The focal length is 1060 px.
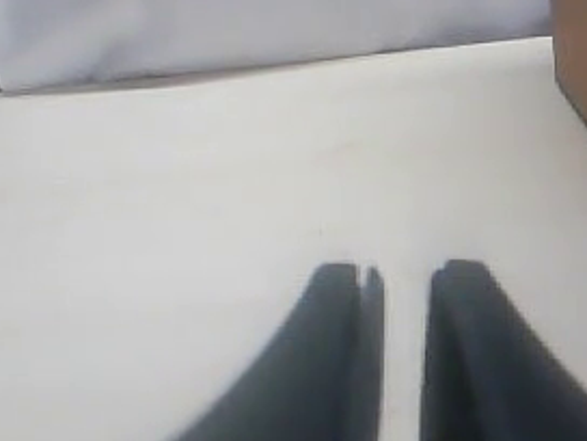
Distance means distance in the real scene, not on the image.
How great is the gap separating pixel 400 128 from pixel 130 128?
0.538ft

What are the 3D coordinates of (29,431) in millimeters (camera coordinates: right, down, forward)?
(-100, 79, 437)

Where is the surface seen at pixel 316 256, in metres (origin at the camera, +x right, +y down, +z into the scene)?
(0.011, 0.017, 0.503)

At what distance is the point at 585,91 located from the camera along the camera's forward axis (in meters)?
0.55

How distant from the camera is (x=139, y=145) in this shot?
623 millimetres

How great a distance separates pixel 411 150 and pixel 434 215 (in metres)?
0.07

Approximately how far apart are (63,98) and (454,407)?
63.6cm

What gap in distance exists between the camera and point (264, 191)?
0.56 meters

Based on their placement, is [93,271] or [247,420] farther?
[93,271]

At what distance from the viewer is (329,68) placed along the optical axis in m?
0.68

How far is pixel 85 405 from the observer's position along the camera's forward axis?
443 mm

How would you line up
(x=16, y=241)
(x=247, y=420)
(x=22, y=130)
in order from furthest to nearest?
(x=22, y=130) > (x=16, y=241) > (x=247, y=420)

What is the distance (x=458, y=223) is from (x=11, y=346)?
206mm

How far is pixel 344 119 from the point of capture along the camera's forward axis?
2.014 feet

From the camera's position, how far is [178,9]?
0.66m

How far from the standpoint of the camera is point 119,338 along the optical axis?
1.561 ft

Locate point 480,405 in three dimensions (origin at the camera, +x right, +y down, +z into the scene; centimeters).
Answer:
(1.5, 1.5, 8.5)

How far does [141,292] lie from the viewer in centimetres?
50.1

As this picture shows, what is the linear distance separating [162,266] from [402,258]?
11.4 cm

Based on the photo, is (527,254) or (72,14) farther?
(72,14)

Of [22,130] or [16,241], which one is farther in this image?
[22,130]

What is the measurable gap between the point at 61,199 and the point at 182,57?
0.14 m

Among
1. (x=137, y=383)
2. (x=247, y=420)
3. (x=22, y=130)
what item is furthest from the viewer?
(x=22, y=130)
